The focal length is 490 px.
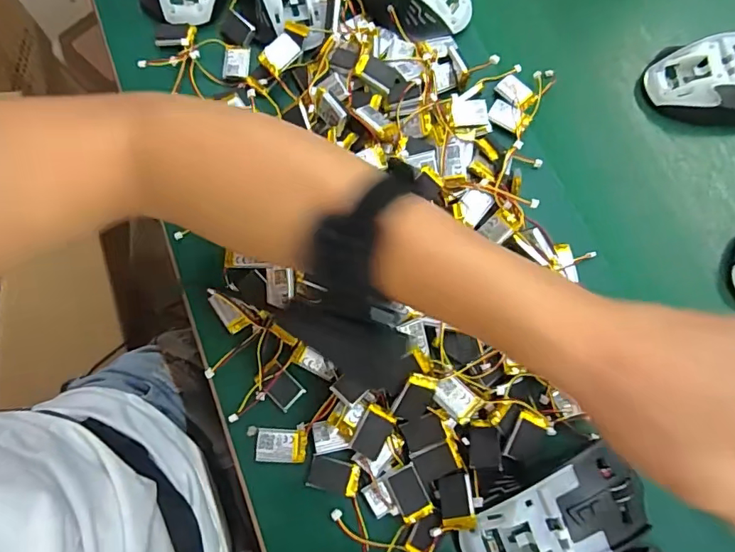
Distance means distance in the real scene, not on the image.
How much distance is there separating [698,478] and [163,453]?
0.384m

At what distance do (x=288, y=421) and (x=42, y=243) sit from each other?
0.180m

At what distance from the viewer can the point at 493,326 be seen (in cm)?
19.7

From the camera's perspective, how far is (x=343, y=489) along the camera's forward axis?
1.025 feet

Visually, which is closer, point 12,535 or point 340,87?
point 12,535

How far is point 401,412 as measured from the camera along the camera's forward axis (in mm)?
314

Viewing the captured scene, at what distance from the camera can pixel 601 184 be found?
40.0 centimetres

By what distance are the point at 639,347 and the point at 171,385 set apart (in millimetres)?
411

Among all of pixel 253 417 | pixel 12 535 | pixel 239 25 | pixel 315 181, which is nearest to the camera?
pixel 315 181

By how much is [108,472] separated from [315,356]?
0.188 meters

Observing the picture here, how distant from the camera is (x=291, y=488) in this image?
1.027ft

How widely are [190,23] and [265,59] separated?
91 mm

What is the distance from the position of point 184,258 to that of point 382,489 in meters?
0.211

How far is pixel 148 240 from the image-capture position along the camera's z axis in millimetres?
1153

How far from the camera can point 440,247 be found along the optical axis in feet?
0.662

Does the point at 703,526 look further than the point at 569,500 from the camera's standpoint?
Yes

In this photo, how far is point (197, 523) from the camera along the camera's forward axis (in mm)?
386

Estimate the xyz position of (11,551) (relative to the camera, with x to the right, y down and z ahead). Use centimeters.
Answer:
(-18.8, 14.5, 25.8)

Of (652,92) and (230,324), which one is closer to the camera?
(230,324)

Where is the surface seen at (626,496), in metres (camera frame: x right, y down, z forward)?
(0.154, 0.131, 0.291)

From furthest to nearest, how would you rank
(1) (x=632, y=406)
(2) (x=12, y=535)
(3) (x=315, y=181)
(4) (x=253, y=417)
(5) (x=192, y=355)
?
(5) (x=192, y=355)
(4) (x=253, y=417)
(2) (x=12, y=535)
(3) (x=315, y=181)
(1) (x=632, y=406)

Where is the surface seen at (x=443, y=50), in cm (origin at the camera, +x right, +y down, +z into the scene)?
(6.3, -18.6, 40.4)

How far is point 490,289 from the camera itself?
7.66 inches
